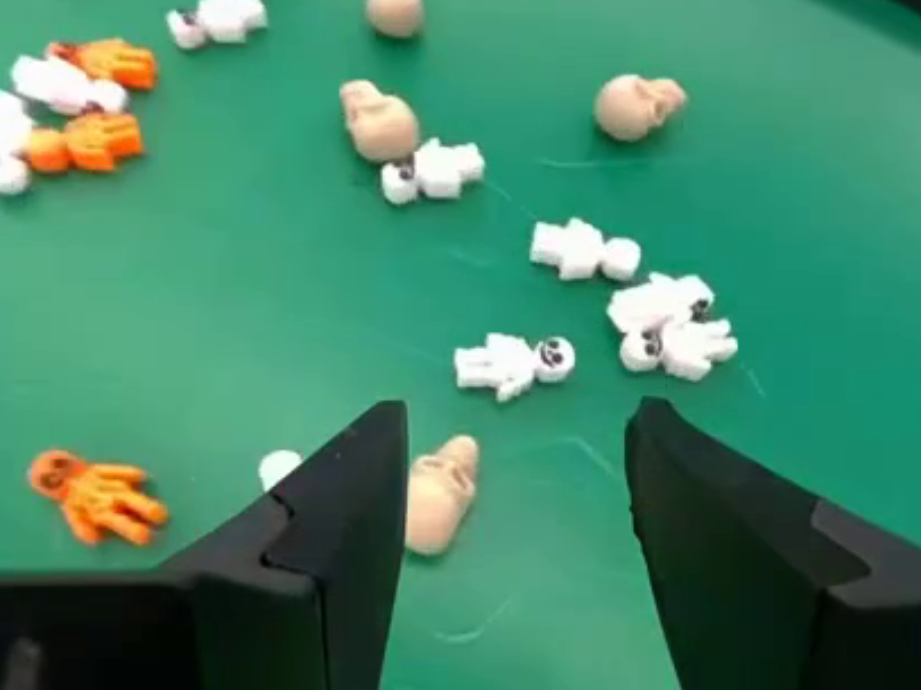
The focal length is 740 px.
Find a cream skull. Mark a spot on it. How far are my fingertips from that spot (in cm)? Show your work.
Where the fingertips would meet: at (520, 433), depth ≈ 10.9 cm
Cream skull: at (444, 492), depth ≈ 19.5 cm
Ahead = object depth − fingertip depth = 19.5 − 10.9 = 8.6 cm
Right of the fingertips ≈ -1.2 cm
Down from the fingertips ≈ 3.0 cm
Total distance = √(ahead² + right² + down²) = √(8.6² + (-1.2)² + 3.0²) = 9.2 cm
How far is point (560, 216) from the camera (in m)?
0.258
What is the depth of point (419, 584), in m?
0.200
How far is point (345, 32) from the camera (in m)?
0.286
